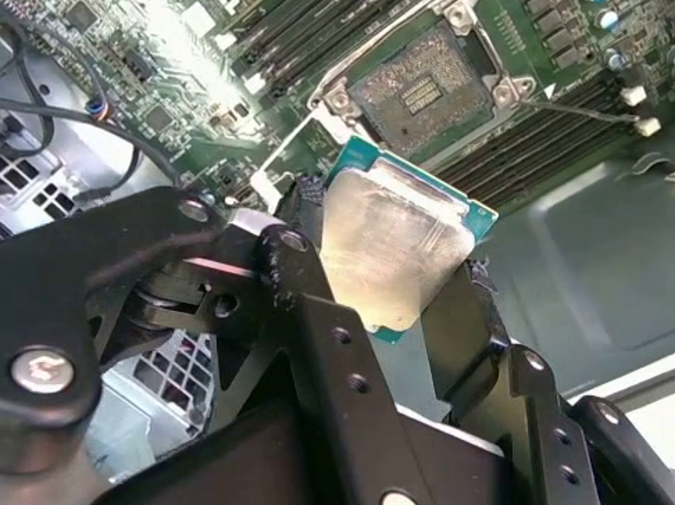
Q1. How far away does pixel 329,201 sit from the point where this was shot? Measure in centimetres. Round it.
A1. It's about 14 centimetres away.

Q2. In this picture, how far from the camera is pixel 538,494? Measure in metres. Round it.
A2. 0.08 metres, roughly.

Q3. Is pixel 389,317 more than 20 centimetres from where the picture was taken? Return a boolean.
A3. false

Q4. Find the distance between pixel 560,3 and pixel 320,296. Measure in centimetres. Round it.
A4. About 23 centimetres apart.

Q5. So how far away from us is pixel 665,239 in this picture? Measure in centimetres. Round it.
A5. 25 centimetres.

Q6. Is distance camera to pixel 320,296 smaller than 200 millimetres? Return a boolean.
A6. true

